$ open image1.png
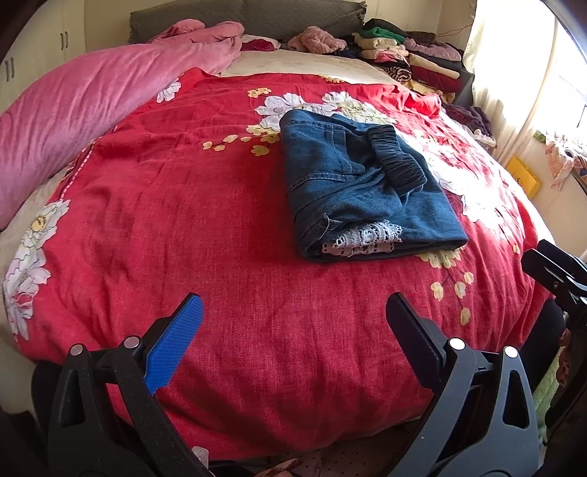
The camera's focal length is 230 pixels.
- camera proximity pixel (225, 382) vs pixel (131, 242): pixel (225, 382)
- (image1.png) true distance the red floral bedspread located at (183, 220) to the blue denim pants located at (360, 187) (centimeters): 16
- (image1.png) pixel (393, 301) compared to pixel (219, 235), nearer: pixel (393, 301)
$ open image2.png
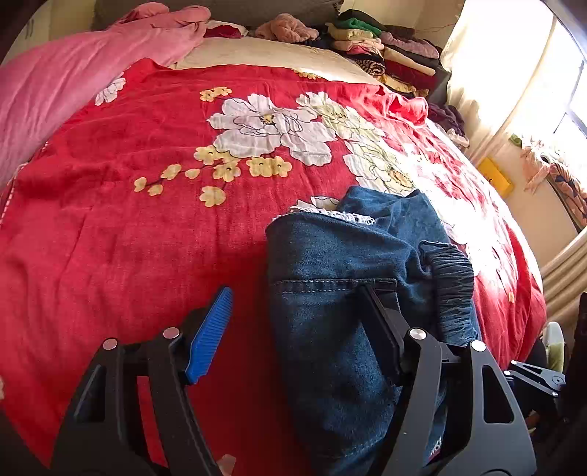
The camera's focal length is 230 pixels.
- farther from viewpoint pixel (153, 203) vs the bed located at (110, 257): pixel (153, 203)
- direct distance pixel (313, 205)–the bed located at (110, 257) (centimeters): 18
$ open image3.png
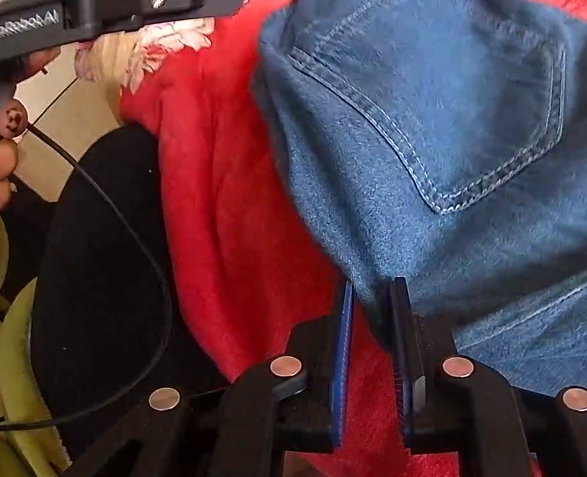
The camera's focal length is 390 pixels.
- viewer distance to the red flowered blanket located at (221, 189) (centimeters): 22
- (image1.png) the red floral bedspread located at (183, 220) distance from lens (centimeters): 19
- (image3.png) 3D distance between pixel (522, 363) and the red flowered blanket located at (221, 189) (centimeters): 18
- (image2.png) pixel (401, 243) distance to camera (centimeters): 13
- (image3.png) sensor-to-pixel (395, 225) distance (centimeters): 13
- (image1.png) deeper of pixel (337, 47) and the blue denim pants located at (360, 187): pixel (337, 47)
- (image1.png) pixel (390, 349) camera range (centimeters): 15
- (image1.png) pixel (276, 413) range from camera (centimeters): 12
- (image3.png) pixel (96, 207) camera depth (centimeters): 26
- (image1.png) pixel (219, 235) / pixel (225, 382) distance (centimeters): 12
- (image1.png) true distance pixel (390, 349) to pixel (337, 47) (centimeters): 183
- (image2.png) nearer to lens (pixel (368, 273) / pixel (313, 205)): pixel (368, 273)
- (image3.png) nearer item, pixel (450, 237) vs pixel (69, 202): pixel (450, 237)
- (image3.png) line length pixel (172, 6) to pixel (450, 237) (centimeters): 13
